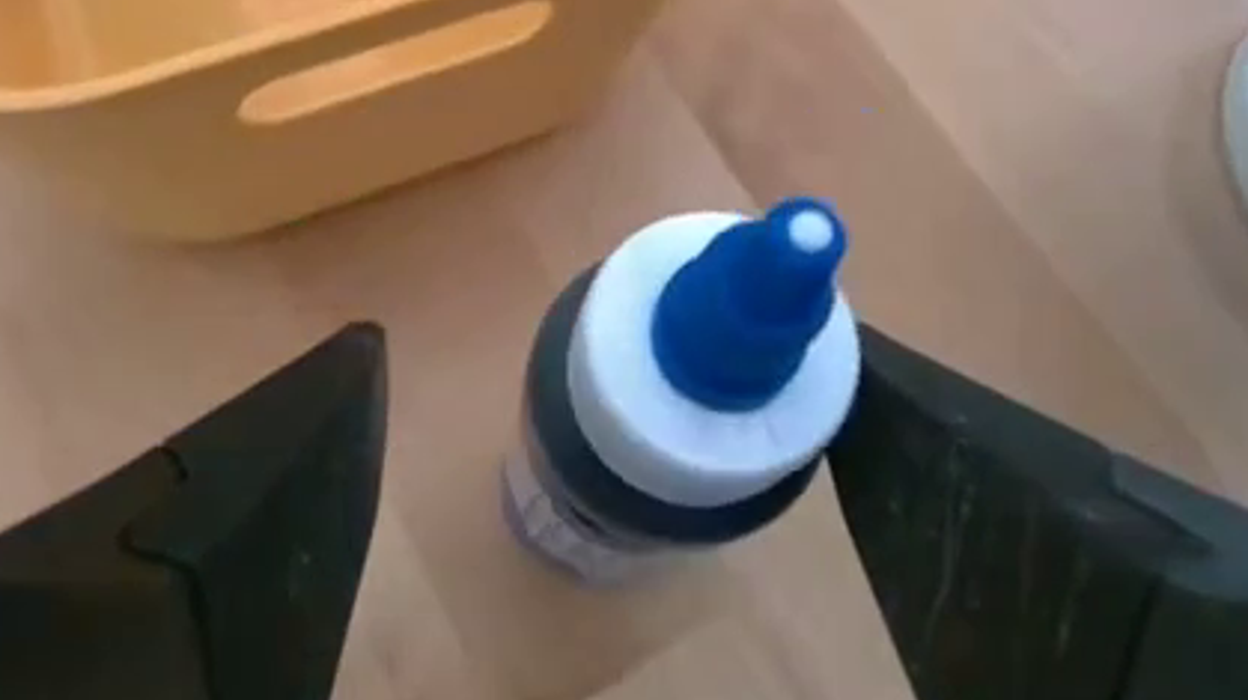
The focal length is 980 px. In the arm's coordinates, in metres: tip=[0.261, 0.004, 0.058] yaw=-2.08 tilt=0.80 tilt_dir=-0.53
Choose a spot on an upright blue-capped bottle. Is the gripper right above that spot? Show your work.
Upright blue-capped bottle: pixel (692, 403)
Going straight down, the gripper lands at: (622, 388)
Offset right in the picture ≈ 0.004 m
Offset up in the picture ≈ -0.007 m
Picture right, in the arm's axes = (cos(yaw), sin(yaw)) = (cos(-2.08), sin(-2.08)) = (-0.487, -0.873)
Picture up, in the arm's axes = (-sin(yaw), cos(yaw)) = (0.873, -0.487)
Move = offset right × picture right + offset up × picture up = 0.004 × (-0.487, -0.873) + (-0.007) × (0.873, -0.487) = (-0.008, 0.000) m
New position = tip + move = (0.261, 0.004) + (-0.008, 0.000) = (0.253, 0.004) m
Distance to move = √((-0.008)² + 0.000²) = 0.008 m
Lined up (within 0.02 m)? 0.008 < 0.02, so yes
